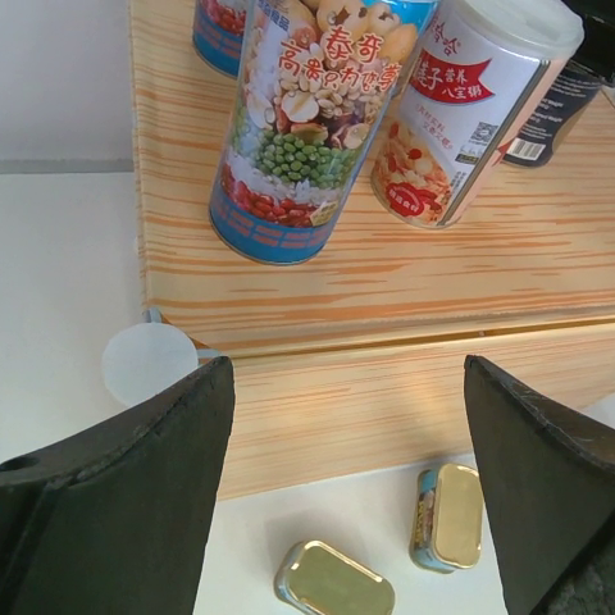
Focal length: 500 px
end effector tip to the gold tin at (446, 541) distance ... 38.7 cm
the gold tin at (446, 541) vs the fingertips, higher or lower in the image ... lower
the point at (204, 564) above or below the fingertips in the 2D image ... below
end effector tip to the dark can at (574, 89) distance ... 25.9 cm
